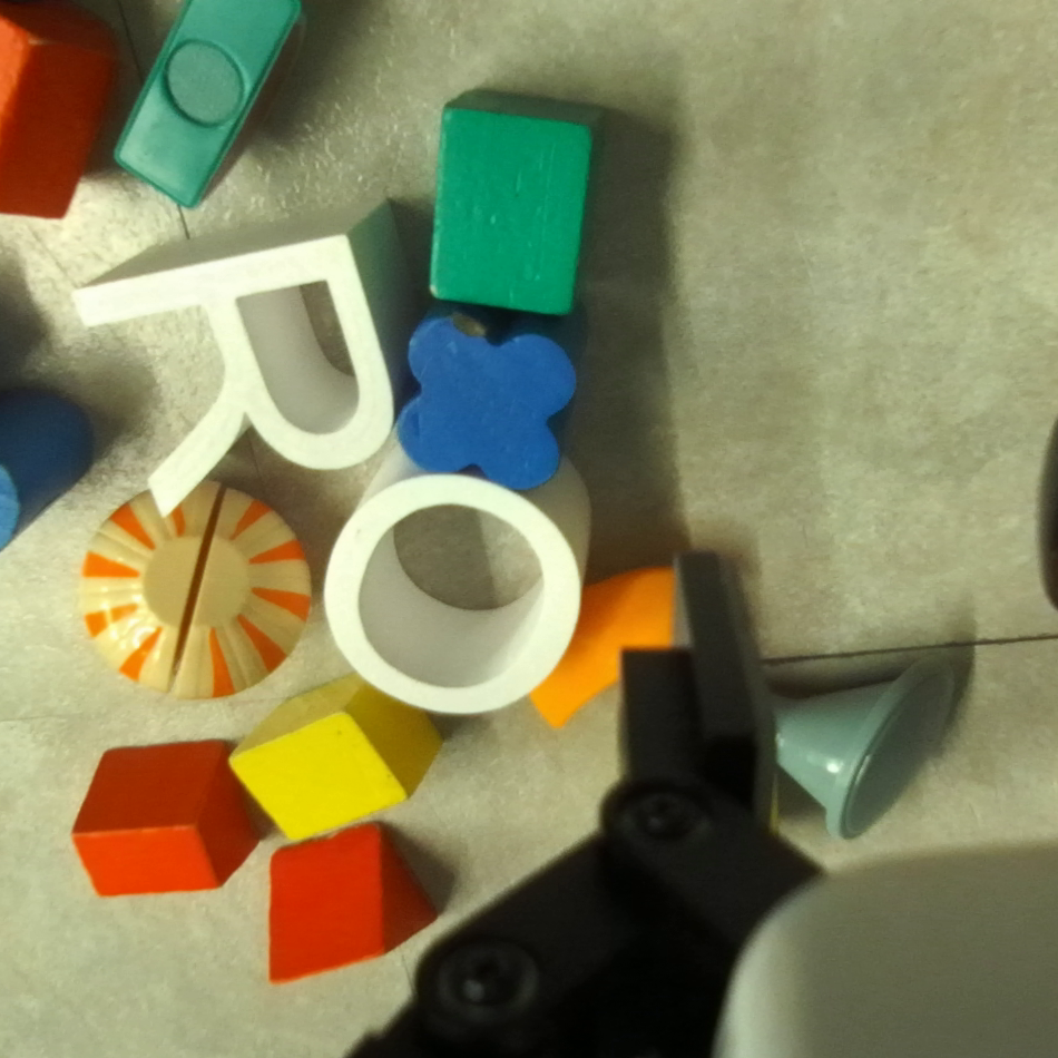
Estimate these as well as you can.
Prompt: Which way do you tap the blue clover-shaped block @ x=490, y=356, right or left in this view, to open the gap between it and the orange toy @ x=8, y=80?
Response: right

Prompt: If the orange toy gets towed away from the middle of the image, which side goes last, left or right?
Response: right

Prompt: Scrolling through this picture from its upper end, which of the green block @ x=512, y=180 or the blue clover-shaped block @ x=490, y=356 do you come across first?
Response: the green block

